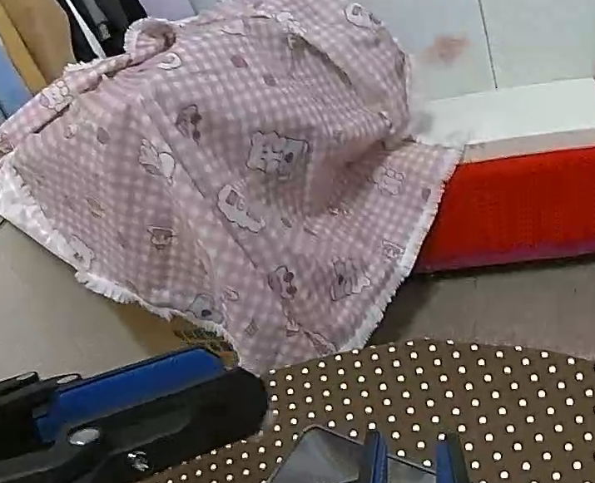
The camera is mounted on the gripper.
the surface at (550, 61) depth - 117.6 cm
closer to viewer the surface at (151, 36) vs the surface at (464, 354) - The surface at (464, 354)
farther of the surface at (324, 259) and the surface at (539, 424) - The surface at (324, 259)
the surface at (239, 41) vs the surface at (188, 398) farther - The surface at (239, 41)
measured distance the surface at (239, 41) to the surface at (324, 259) - 43.0 cm
